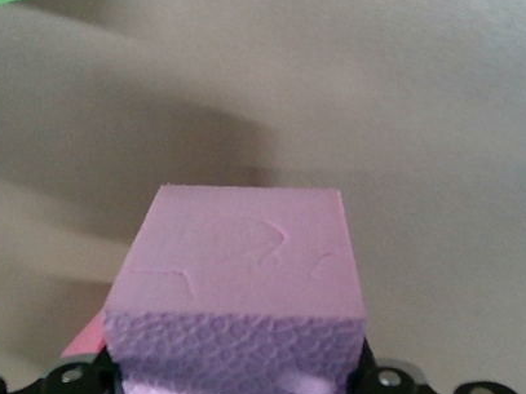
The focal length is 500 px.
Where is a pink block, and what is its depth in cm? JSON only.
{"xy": [235, 315], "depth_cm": 11.1}
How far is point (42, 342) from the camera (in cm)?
25.8
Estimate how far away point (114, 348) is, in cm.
11.7
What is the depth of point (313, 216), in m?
0.148
